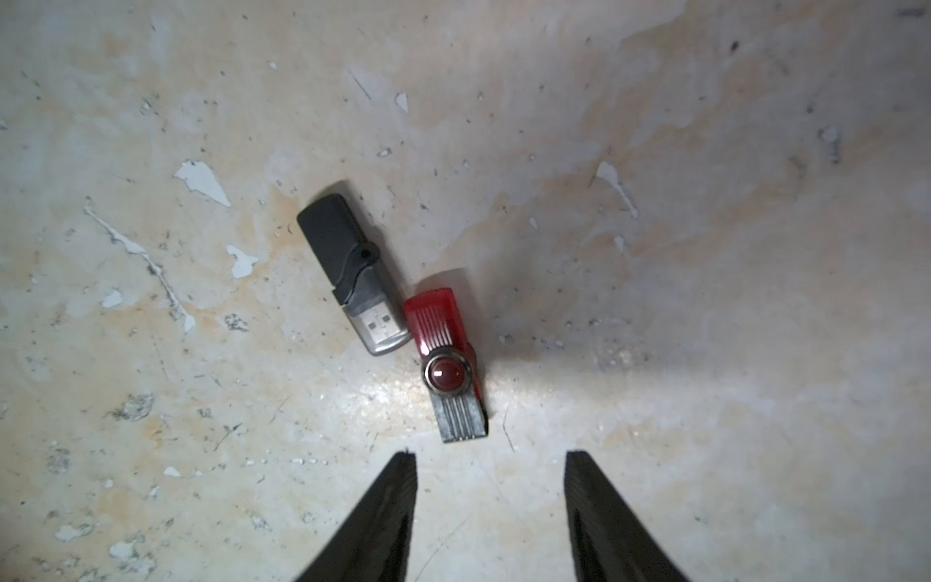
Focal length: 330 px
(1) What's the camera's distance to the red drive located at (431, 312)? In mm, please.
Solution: About 115 millimetres.
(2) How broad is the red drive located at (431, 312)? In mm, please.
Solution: About 20 millimetres.
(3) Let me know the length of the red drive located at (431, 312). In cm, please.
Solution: About 5.4 centimetres.
